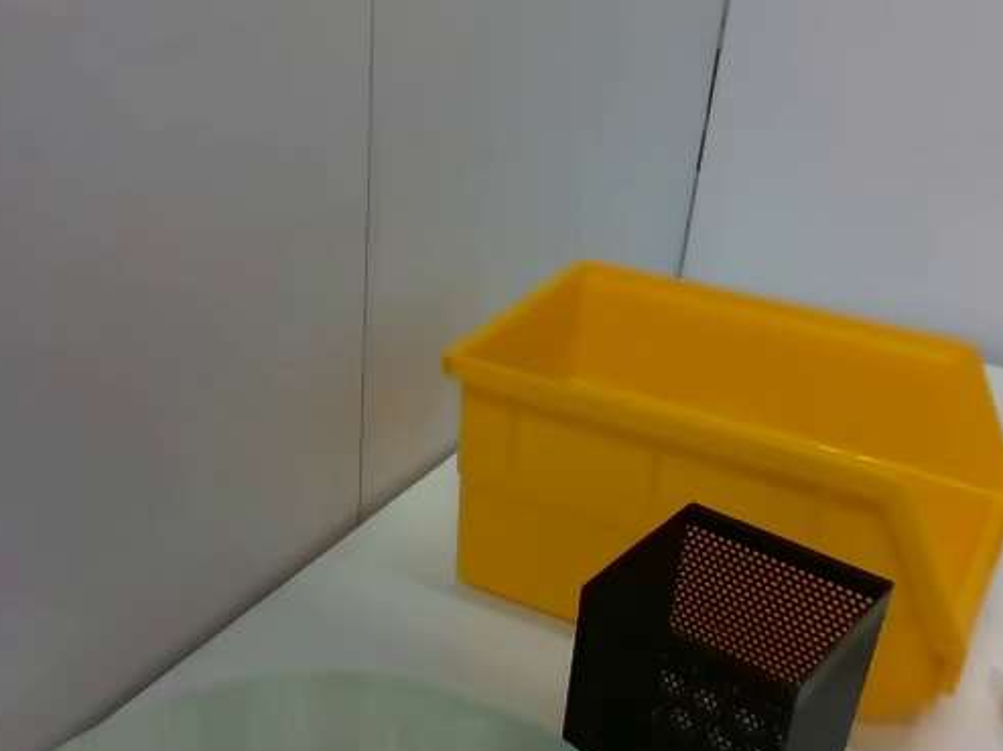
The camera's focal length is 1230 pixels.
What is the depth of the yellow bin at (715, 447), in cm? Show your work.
Actual size ≈ 23.1 cm
Opposite edges: (456, 381), (996, 560)
Apparent size = √((996 - 456)² + (560 - 381)²) = 569 px
Distance from the camera = focal length × actual size / apparent size = 1230 × 23.1 / 569 = 49.9 cm
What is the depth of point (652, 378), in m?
0.597
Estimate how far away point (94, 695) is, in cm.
47.9
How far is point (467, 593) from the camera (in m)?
0.564
